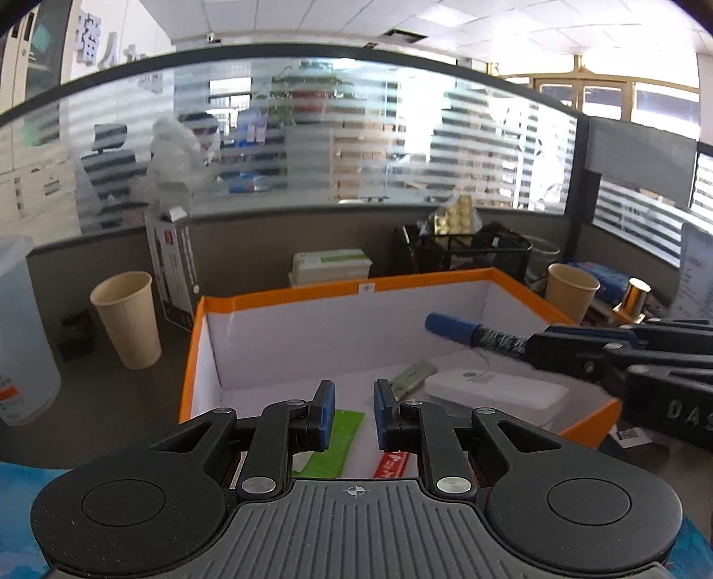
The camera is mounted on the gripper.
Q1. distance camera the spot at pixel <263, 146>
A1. 14.2 inches

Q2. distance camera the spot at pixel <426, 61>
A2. 14.0 inches

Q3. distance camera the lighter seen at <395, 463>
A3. 9.1 inches

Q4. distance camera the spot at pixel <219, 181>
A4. 14.4 inches

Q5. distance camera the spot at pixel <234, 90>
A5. 12.4 inches

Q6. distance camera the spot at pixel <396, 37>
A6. 142.9 inches

